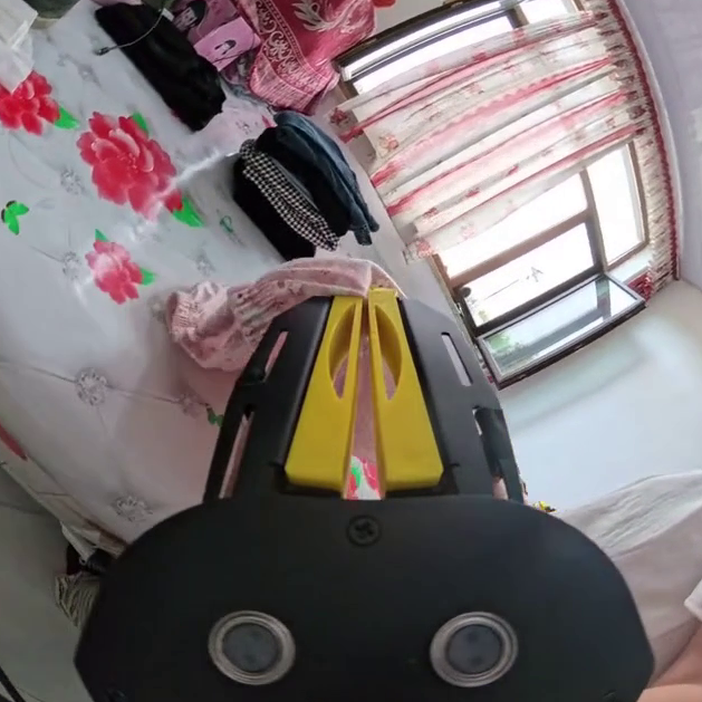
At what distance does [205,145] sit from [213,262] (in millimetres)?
372

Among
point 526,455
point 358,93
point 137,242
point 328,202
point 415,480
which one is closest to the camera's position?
point 415,480

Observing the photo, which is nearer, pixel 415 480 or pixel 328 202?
pixel 415 480

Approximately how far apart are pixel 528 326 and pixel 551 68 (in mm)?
2343

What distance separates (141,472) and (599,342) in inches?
134.77

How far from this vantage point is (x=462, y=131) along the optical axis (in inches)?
65.86

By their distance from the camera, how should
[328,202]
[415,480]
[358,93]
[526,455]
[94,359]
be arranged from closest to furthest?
[415,480]
[94,359]
[328,202]
[358,93]
[526,455]

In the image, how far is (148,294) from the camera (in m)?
0.370

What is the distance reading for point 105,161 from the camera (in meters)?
0.328

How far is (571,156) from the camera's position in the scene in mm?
1698

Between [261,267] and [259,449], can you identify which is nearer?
[259,449]

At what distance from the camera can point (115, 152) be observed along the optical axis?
0.349 meters

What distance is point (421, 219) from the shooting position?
2.083 m

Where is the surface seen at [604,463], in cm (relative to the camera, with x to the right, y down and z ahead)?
(189.7, 97.7, 188.6)

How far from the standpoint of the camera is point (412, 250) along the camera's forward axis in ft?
7.116

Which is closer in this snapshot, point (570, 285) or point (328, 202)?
point (328, 202)

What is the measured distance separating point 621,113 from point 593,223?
3.717 ft

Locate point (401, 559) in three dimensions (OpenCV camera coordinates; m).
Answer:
(0.008, 0.038, 0.050)

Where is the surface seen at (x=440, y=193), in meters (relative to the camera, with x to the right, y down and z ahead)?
(0.640, -1.106, 1.983)

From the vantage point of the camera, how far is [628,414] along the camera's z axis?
6.383 feet

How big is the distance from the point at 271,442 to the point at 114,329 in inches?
13.49

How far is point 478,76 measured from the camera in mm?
1430

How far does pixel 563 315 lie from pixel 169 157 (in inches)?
133.68
